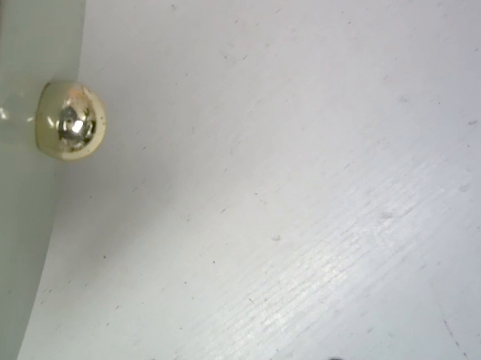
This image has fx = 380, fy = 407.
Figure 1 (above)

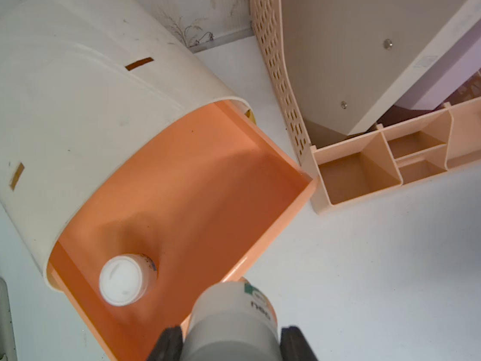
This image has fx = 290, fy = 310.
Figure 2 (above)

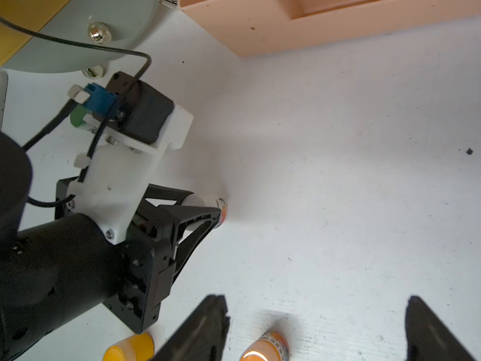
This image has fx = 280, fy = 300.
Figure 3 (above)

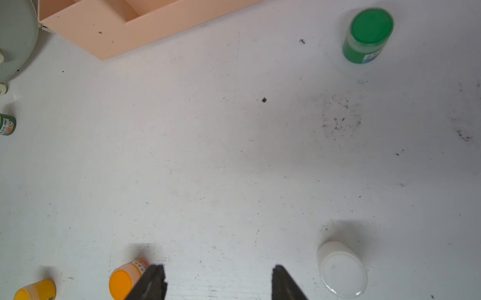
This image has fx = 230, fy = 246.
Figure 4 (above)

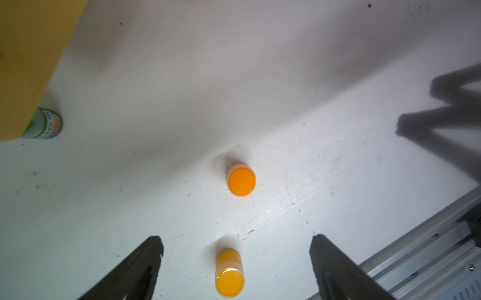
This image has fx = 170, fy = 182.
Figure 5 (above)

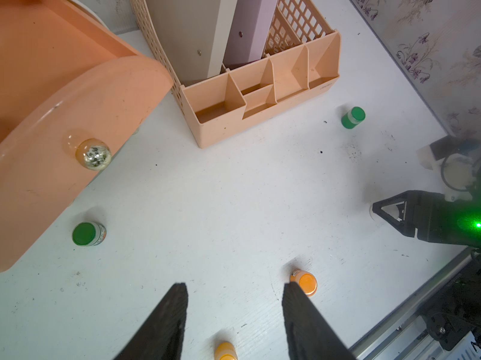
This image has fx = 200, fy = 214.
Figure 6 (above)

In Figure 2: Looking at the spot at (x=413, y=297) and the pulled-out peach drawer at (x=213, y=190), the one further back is the spot at (x=413, y=297).
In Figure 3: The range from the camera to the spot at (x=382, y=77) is 233 mm.
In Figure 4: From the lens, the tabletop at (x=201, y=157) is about 264 mm away.
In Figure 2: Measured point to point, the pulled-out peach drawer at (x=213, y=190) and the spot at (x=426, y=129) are 301 mm apart.
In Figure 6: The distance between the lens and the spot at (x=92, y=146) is 148 mm.
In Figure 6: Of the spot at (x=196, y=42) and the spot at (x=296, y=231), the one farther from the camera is the spot at (x=296, y=231).
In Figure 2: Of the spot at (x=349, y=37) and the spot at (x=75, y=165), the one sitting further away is the spot at (x=349, y=37).
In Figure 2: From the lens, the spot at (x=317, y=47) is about 335 mm away.
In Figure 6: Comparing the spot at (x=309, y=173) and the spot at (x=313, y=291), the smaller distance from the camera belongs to the spot at (x=313, y=291).
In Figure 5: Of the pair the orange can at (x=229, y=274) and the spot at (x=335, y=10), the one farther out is the spot at (x=335, y=10).
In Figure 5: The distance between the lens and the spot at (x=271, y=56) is 223 mm.
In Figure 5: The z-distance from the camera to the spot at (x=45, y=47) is 101 mm.
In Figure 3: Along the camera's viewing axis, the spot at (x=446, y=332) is 68 mm out.
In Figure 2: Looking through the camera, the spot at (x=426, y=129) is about 379 mm away.
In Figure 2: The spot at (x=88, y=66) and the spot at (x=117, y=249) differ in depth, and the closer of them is the spot at (x=88, y=66).
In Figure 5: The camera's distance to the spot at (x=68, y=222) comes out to 201 mm.
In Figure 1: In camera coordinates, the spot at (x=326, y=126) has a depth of 183 mm.
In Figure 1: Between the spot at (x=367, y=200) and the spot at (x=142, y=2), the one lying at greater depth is the spot at (x=367, y=200).
